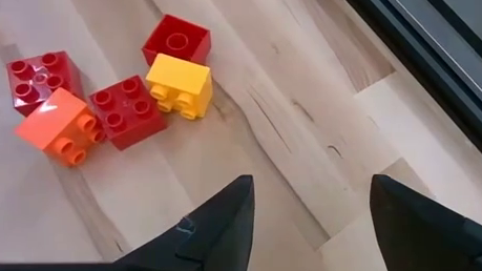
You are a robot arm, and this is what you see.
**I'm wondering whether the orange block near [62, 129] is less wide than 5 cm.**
Yes

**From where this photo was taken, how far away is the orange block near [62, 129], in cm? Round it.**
18 cm

